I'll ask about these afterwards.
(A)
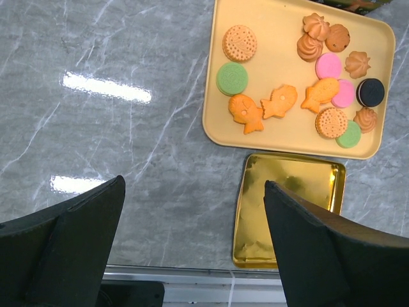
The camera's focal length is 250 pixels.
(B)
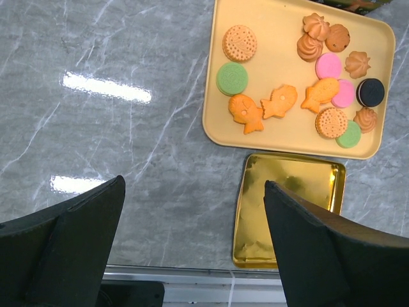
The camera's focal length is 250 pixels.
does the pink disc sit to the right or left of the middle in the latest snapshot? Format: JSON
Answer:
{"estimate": "right"}
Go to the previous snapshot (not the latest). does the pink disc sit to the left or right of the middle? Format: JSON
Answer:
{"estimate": "right"}
